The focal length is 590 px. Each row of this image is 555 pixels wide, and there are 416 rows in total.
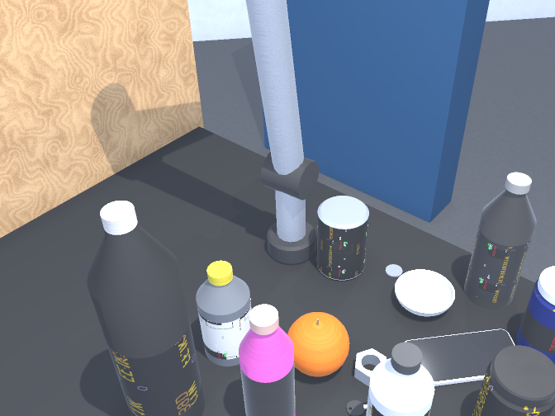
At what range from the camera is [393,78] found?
2137 millimetres

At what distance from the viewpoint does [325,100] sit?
2416 mm

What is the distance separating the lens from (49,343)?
819 mm

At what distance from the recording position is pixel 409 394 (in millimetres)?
587

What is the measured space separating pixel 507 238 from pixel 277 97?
0.344 metres

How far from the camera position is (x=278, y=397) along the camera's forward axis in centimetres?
65.1

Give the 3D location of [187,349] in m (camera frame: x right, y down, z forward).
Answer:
(-0.096, 0.152, 0.642)

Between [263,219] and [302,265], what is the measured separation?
130 millimetres

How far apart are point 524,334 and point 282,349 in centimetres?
34.1

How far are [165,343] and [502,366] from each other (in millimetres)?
354

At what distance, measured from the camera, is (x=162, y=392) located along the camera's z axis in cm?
64.4

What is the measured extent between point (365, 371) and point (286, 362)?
6.24 inches

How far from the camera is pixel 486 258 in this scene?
788 mm

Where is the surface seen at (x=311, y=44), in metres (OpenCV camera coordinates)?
(0.134, -0.641, 2.315)

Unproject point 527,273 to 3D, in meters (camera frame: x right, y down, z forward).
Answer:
(0.916, 0.241, 2.138)

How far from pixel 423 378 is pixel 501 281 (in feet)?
0.881

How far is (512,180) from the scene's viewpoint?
0.731 metres

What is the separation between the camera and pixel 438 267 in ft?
2.962
